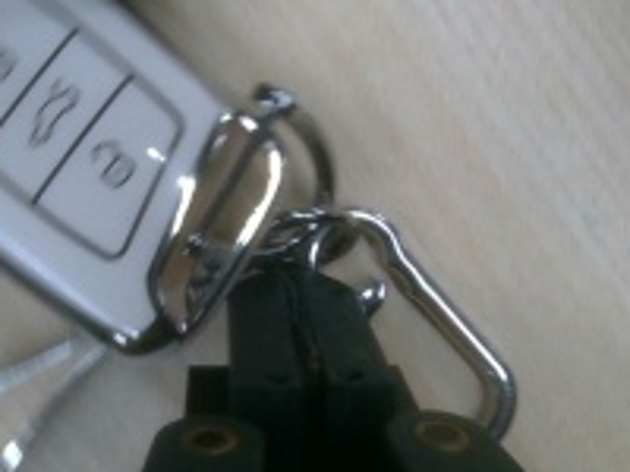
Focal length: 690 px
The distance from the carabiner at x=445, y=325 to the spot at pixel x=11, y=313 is 0.07 m.
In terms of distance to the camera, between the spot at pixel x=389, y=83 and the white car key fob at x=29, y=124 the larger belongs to the spot at pixel x=389, y=83.
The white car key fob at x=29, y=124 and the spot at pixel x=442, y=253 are 0.06 m apart.
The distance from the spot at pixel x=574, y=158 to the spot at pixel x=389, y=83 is 0.03 m.
